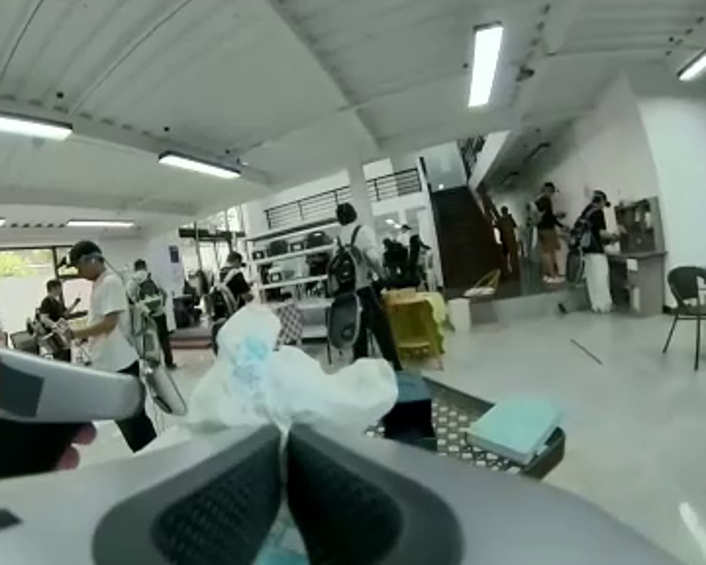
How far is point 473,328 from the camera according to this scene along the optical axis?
157.99 inches

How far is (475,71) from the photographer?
2159 mm

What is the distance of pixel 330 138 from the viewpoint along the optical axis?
156.54 inches

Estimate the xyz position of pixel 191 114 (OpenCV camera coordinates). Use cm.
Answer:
(-158.6, -176.3, 250.1)

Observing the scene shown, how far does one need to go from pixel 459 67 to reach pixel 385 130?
4.922 ft

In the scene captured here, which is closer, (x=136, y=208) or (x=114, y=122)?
(x=114, y=122)

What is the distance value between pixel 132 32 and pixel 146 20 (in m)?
0.142

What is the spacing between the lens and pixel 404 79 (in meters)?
2.852

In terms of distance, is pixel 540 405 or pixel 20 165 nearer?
pixel 540 405

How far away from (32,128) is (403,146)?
449.7 cm

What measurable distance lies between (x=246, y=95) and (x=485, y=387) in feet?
11.172

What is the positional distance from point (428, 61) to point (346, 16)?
43.92 inches

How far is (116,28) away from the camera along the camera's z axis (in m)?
1.165

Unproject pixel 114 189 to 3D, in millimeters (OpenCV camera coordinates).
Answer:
(-3592, -1483, 3505)

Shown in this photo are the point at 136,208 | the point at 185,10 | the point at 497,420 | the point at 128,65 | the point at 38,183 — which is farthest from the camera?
the point at 136,208

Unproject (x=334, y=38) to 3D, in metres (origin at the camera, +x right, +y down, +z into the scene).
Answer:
(-0.052, -1.956, 2.010)

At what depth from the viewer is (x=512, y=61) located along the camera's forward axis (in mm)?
2695

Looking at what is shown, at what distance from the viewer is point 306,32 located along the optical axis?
1868 millimetres

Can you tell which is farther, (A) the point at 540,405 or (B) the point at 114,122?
(B) the point at 114,122

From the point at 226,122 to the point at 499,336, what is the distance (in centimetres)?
401.2

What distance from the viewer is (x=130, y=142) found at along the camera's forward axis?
231.6 cm

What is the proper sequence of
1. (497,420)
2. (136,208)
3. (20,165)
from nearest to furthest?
1. (497,420)
2. (20,165)
3. (136,208)

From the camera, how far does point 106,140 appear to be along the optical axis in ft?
6.746
